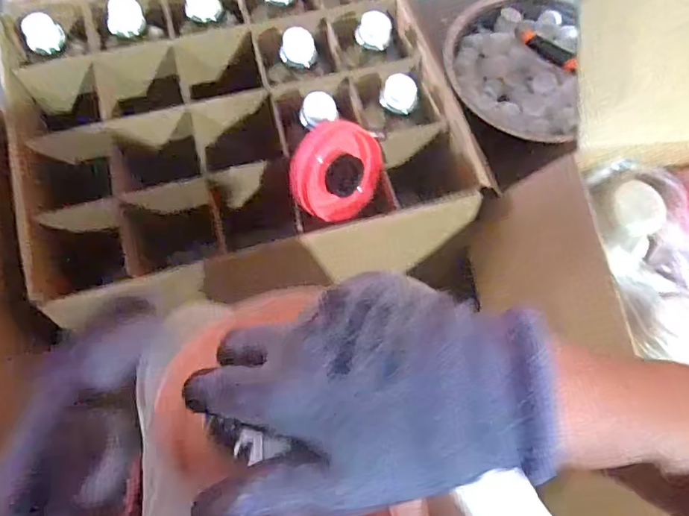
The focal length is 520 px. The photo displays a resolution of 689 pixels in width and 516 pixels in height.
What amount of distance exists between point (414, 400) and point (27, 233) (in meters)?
0.68

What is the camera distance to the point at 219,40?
85.2 centimetres

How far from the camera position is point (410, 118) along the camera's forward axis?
2.635ft

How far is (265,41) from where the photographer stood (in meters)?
0.80

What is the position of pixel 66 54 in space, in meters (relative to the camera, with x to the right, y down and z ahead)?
(-0.438, -0.320, 0.819)

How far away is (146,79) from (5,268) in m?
0.36

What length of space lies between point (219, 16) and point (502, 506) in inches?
31.17

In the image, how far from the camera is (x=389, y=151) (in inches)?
31.88

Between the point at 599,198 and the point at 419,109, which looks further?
the point at 419,109

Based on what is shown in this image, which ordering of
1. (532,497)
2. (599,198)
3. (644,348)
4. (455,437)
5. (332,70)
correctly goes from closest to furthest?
1. (455,437)
2. (532,497)
3. (644,348)
4. (599,198)
5. (332,70)

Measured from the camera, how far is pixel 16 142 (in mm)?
719

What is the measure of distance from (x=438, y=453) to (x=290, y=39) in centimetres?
73.3

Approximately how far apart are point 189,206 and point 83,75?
1.035ft

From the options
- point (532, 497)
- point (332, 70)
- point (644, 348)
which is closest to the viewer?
point (532, 497)

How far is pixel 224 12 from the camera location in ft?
2.81

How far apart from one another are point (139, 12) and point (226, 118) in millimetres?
207

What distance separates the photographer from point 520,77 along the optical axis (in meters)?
1.05

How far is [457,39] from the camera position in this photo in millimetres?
1031

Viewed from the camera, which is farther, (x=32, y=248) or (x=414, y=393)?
(x=32, y=248)

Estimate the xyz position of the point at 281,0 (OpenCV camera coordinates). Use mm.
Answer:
(-102, -417, 841)

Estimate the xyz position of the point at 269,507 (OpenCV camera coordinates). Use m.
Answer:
(-0.027, 0.088, 0.184)

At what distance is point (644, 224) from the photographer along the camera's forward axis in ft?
2.27

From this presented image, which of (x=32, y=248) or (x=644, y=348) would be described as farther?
(x=32, y=248)
